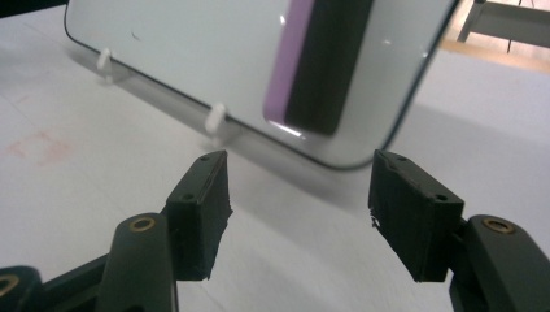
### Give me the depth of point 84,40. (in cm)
31.4 centimeters

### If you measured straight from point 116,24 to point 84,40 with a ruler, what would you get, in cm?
5.6 centimeters

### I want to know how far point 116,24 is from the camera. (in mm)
288 millimeters

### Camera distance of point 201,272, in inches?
2.9 inches

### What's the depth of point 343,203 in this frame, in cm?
19.0 centimeters

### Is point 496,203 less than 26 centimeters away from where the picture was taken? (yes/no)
yes

